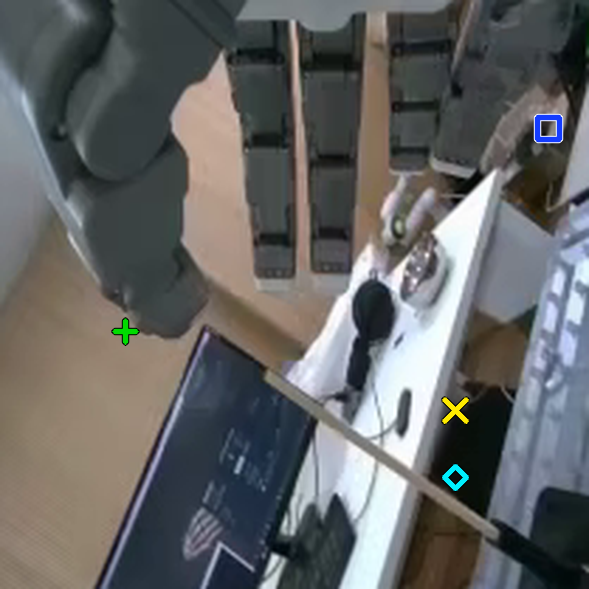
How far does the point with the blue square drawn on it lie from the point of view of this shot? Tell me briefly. Somewhere near 182 cm.
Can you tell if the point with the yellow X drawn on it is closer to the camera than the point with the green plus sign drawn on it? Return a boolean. True
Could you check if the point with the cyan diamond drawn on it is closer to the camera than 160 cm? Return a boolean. True
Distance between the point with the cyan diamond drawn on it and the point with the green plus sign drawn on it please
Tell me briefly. Looks like 229 cm.
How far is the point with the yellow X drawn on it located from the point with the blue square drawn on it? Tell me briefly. That's roughly 137 cm.
